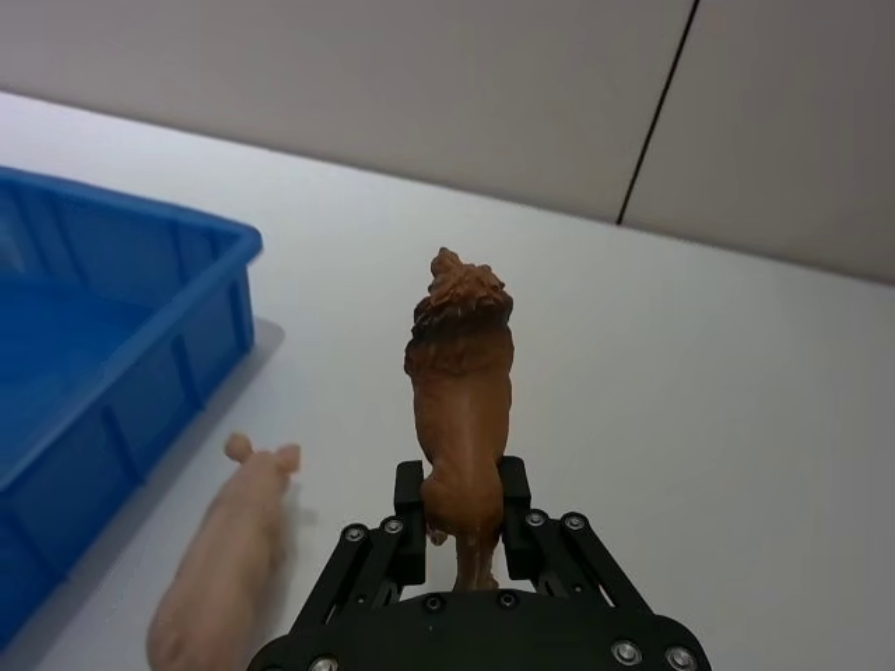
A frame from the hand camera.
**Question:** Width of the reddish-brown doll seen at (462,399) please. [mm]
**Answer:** 28 millimeters.

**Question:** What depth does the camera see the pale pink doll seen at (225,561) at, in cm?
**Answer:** 18.0 centimeters.

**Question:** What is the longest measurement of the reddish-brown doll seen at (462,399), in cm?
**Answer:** 8.0 centimeters.

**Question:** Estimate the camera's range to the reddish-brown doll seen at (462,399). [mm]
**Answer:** 163 millimeters.

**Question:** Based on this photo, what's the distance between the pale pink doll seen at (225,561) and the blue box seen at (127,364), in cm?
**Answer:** 8.7 centimeters.

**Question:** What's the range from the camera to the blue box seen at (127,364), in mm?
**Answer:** 212 millimeters.

